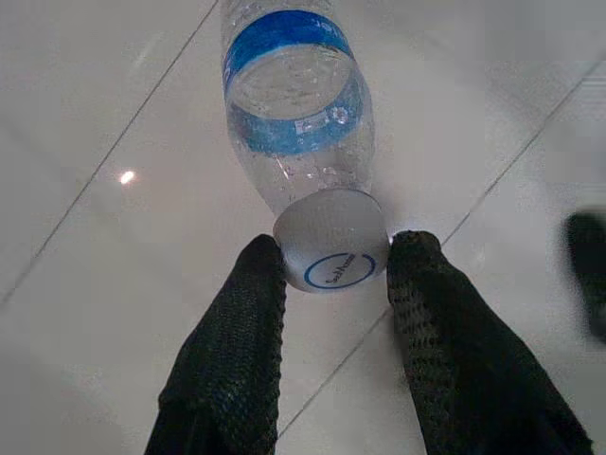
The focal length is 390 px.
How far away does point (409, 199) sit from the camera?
1.909 ft

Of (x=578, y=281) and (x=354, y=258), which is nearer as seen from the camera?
(x=354, y=258)

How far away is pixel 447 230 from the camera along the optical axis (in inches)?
22.62

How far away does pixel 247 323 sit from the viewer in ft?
0.215

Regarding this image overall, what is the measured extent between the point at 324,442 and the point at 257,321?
2.077 ft

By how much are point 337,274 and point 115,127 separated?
2.304ft

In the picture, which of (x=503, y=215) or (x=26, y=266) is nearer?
(x=503, y=215)

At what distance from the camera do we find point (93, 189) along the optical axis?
2.277 ft

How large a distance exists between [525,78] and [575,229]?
0.749 ft

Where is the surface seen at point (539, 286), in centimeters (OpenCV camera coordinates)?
(33.6, 8.7, 55.5)

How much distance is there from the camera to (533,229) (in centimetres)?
55.6

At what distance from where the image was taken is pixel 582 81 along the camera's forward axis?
0.541m

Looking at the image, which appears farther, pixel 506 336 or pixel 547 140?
pixel 547 140

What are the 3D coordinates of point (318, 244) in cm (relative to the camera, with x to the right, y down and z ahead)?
(0.3, 0.4, 9.7)

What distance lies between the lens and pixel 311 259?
99 millimetres

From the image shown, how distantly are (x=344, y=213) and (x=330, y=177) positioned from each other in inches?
0.74

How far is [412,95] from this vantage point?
57.9cm

